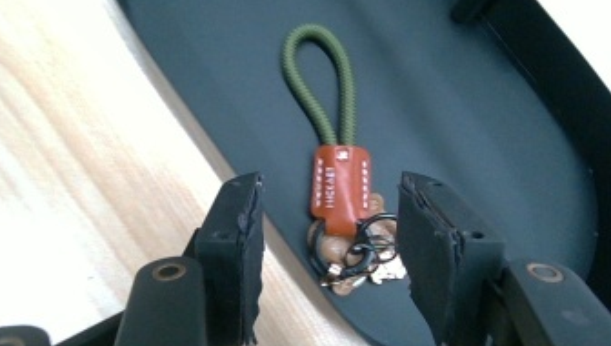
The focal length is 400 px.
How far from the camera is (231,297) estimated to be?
74 millimetres

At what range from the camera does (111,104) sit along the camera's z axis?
0.185 metres

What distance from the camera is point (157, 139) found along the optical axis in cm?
18.4

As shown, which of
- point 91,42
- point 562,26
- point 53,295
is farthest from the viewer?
point 562,26

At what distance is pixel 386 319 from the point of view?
17.9 centimetres

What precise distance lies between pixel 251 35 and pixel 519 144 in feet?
0.473

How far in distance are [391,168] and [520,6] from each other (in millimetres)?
96

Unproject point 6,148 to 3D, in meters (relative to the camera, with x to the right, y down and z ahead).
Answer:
(-0.137, -0.011, 0.177)

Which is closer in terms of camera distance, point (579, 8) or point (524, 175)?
point (524, 175)

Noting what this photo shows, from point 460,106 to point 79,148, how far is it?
0.607 ft

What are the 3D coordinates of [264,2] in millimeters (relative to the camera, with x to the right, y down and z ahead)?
(-21, -86, 200)

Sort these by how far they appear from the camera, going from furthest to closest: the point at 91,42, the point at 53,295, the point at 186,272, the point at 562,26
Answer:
the point at 562,26
the point at 91,42
the point at 53,295
the point at 186,272

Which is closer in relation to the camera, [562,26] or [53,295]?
[53,295]

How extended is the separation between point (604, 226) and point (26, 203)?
0.272m

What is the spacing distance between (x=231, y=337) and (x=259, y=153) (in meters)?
0.119

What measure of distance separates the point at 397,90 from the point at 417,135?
0.025 m

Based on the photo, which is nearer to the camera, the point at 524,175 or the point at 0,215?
the point at 0,215

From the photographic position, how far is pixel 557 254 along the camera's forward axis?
7.57 inches

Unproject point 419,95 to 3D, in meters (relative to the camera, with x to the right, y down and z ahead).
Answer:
(0.057, -0.039, 0.199)

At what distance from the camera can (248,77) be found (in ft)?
0.633

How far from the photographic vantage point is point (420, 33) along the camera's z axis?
0.205 meters

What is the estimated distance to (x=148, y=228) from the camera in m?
0.177

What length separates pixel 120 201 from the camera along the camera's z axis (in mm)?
178
